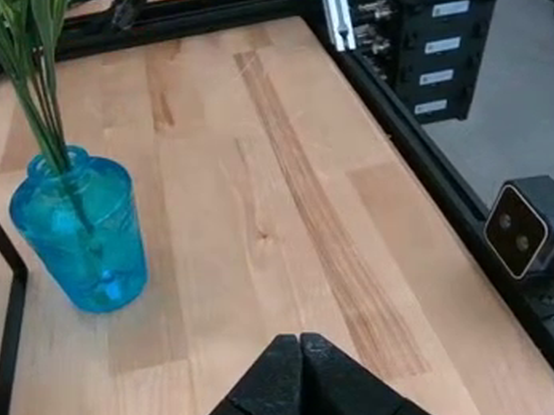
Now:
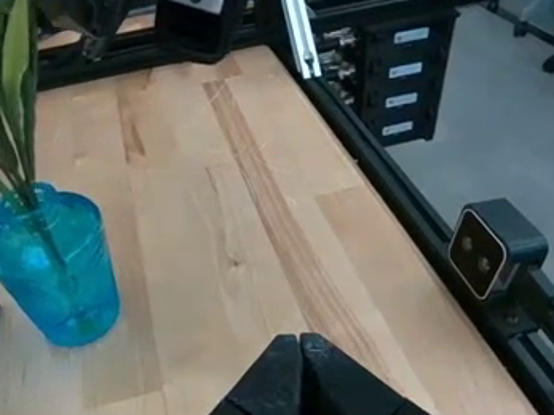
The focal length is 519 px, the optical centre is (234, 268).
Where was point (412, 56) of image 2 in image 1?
[450, 30]
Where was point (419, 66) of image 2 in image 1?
[456, 41]
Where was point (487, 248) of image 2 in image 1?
[527, 226]
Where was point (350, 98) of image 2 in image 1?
[383, 73]
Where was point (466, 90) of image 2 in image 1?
[501, 71]
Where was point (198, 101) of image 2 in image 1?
[229, 72]
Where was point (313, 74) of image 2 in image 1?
[347, 46]
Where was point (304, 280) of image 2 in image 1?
[333, 254]
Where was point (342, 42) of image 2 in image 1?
[377, 14]
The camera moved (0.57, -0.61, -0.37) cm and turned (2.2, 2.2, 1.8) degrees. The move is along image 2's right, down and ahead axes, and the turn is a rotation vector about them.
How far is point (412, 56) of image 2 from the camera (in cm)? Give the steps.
Same point in image 1: (450, 30)
Lens distortion: small
With the camera's turn undone = (450, 30) rotated by (-2.2, -2.2, -1.8) degrees = (417, 51)
Parallax in x = 417 − 412 = 5 px, too small to triangulate
Depth by eye ≈ 67.6 cm
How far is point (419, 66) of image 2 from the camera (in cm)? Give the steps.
Same point in image 1: (456, 41)
Lens distortion: small
With the camera's turn undone = (456, 41) rotated by (-2.2, -2.2, -1.8) degrees = (423, 61)
Parallax in y = 61 − 66 = -5 px, too small to triangulate
Depth by eye ≈ 68.7 cm
